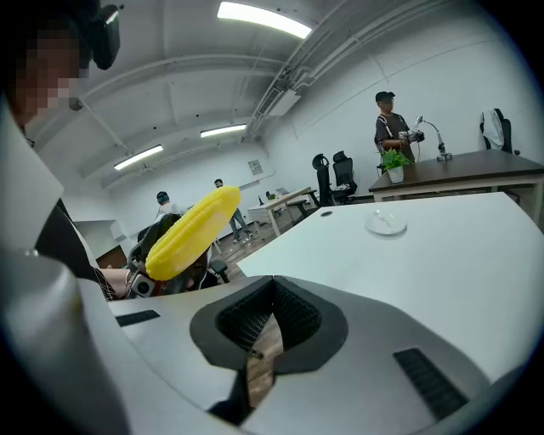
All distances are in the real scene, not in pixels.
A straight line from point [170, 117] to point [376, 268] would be 403 centimeters long.
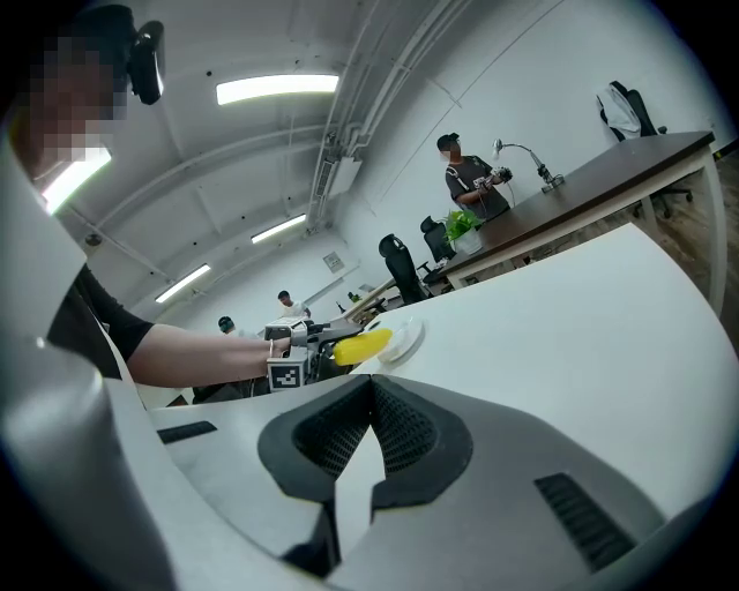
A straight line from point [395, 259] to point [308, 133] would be 282 centimeters long.
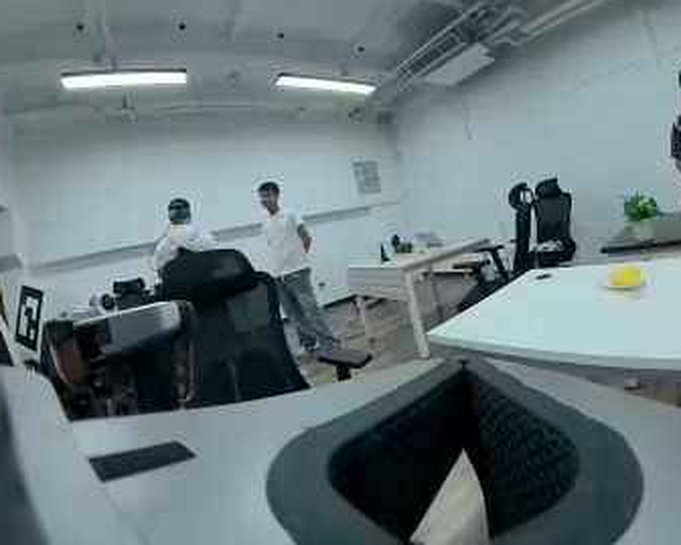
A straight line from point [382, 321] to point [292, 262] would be 129 centimeters long.
